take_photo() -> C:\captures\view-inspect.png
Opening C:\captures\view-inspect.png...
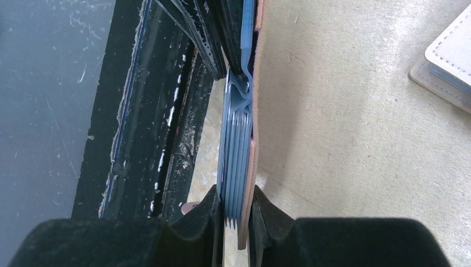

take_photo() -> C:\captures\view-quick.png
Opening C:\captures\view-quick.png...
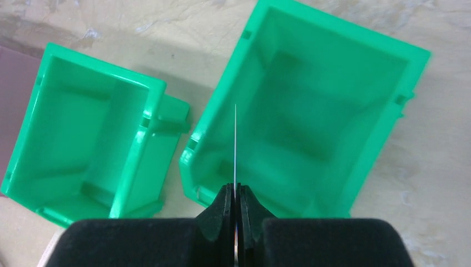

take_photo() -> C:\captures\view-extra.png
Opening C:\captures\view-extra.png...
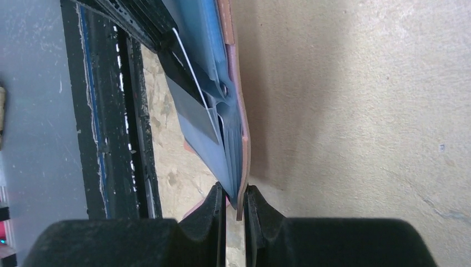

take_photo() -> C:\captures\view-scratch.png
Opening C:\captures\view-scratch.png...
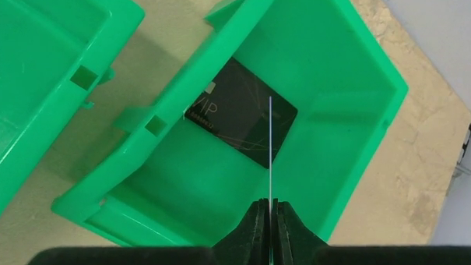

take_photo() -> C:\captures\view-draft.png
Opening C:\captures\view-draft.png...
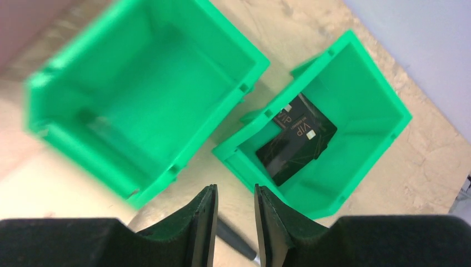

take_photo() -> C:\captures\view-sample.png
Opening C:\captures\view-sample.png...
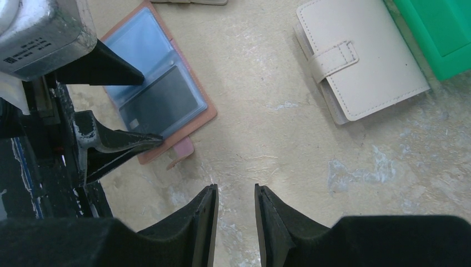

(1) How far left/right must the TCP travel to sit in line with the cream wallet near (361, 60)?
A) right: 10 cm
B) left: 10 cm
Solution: A) right: 10 cm
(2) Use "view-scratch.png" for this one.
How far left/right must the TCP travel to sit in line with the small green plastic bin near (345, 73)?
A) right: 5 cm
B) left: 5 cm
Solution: A) right: 5 cm
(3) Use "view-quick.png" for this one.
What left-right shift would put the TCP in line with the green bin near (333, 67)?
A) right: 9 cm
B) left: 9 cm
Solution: A) right: 9 cm
